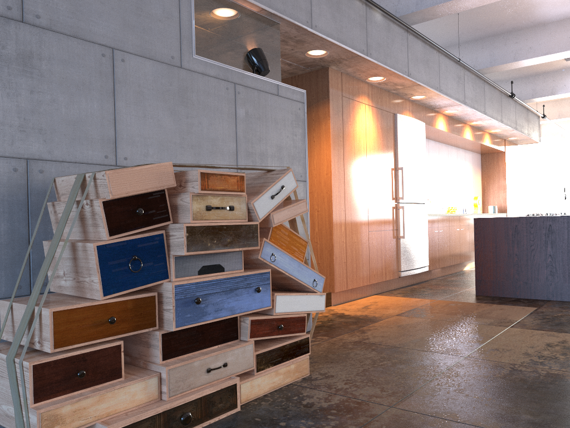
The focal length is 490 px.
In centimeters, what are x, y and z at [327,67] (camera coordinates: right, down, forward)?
(24, -178, 558)

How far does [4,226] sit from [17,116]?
559 mm

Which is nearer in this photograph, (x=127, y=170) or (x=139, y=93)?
(x=127, y=170)

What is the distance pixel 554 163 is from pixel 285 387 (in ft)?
59.4

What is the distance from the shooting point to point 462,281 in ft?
24.7

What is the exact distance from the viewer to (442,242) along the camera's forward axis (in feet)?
26.8

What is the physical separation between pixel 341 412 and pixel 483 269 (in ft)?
13.5

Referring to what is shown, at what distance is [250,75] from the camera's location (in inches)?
151

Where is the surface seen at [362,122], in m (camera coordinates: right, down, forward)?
(0.70, -1.27, 6.14)

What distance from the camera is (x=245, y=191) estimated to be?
2667mm

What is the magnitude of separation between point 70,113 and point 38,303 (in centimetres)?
114

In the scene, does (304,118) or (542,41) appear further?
(542,41)

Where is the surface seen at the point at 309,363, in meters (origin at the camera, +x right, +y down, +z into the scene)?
(0.02, 0.88, 3.12)

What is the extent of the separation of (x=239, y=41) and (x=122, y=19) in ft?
3.67

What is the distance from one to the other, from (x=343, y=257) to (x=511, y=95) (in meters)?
5.87

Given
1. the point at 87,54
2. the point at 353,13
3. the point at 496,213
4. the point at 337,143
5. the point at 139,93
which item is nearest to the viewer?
the point at 87,54

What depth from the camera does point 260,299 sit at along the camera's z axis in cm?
280

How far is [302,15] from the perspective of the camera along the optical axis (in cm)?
440

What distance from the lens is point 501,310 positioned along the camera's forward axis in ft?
16.7

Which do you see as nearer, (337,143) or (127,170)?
(127,170)

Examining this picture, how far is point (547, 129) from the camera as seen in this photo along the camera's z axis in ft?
51.3

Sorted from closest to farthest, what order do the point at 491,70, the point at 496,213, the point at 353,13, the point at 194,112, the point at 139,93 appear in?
the point at 139,93, the point at 194,112, the point at 353,13, the point at 491,70, the point at 496,213

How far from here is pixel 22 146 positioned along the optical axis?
2503 mm
